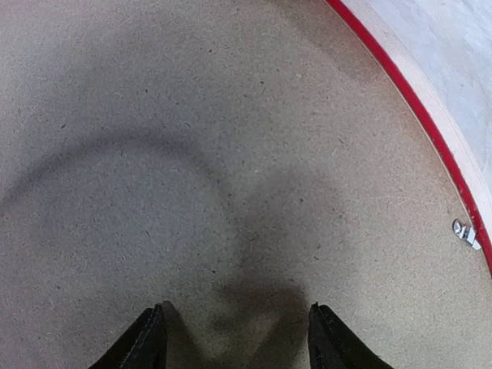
To center the small metal clip near <465, 233> on the gripper's axis, what sideways and vertical motion is required? Measure in meters.
right: 0.114 metres; up: 0.016 metres

how far ahead along the gripper direction is the small metal clip near <465, 233>
Measure in meters.
approximately 0.022 metres

